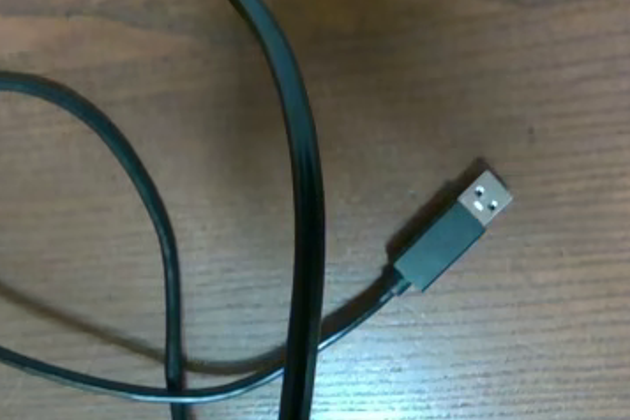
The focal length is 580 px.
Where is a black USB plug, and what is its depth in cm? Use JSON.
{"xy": [454, 230], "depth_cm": 17.2}
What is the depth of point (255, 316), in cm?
18.6
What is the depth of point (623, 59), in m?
0.166
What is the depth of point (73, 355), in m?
0.192
